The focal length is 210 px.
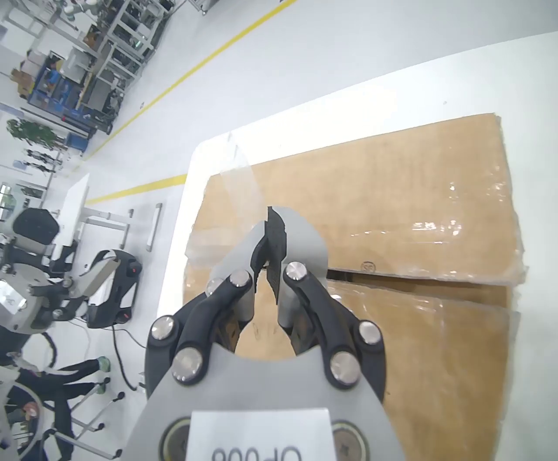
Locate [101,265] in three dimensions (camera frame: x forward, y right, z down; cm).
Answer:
(21.8, -18.3, 4.5)

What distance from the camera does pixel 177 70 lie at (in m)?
2.67

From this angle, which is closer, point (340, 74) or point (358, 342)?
point (358, 342)

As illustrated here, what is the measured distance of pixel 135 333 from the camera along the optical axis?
1764 mm

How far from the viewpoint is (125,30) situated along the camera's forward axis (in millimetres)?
3323

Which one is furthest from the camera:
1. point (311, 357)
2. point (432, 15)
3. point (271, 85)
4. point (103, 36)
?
point (103, 36)

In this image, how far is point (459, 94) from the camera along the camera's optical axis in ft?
0.90

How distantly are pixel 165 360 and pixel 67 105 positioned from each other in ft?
21.41

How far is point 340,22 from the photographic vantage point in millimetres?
1243

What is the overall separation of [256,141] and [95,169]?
16.389 ft

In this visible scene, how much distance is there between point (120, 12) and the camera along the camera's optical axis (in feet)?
10.40

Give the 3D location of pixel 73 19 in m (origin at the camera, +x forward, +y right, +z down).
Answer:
(3.324, -3.714, -3.839)

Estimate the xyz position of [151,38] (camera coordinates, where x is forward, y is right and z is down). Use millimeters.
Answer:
(3581, -2213, -3429)

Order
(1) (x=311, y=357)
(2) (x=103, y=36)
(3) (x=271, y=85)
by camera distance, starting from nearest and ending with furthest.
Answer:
(1) (x=311, y=357), (3) (x=271, y=85), (2) (x=103, y=36)

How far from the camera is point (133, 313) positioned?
6.144 feet

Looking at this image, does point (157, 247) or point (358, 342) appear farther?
point (157, 247)

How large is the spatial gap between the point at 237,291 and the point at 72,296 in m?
0.23

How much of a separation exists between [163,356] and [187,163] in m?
2.12

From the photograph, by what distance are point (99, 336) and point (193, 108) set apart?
259.9 cm

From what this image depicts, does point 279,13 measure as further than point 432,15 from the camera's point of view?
Yes

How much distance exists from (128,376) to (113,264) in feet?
7.09

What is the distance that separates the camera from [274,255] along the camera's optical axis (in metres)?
0.10

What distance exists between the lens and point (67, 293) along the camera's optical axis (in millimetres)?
200
